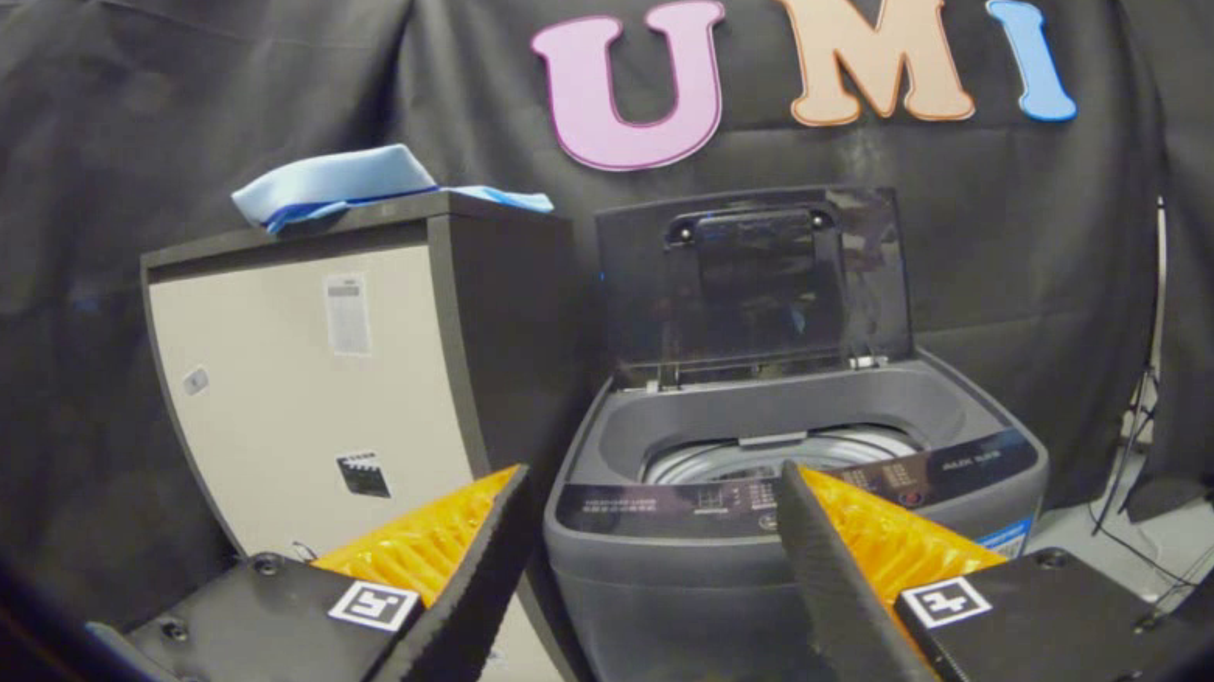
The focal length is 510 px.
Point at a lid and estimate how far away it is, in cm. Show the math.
Location: (751, 277)
Edge pixels: (606, 299), (904, 269)
Size in the image = √((904 − 606)² + (299 − 269)²) = 300 px
Physical size ≈ 34.0 cm
Distance from the camera = focal length × physical size / size in the image = 510 × 34.0 / 300 = 57.8 cm
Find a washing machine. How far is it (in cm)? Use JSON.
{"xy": [771, 370], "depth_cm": 54.9}
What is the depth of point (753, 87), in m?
0.699
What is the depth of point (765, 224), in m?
0.541
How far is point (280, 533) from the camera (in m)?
0.295
